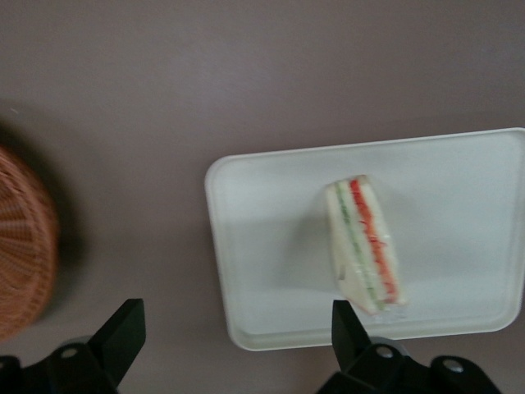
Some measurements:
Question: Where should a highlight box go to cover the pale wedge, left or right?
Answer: right

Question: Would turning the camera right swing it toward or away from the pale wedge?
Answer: toward

